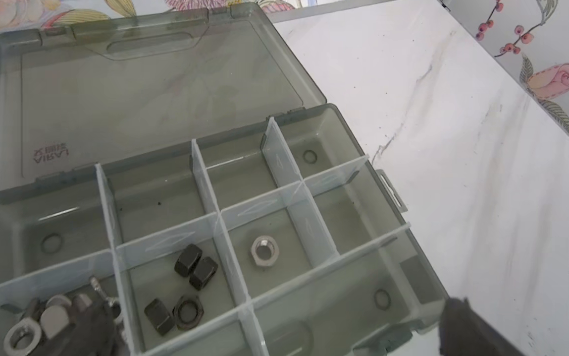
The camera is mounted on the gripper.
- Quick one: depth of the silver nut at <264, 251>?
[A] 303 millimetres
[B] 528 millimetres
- A
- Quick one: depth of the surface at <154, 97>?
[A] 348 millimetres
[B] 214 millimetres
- A
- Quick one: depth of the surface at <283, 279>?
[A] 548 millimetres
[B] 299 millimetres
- B
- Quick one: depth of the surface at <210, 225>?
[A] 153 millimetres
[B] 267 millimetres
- B
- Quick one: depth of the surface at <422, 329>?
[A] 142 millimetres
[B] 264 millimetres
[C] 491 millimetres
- B
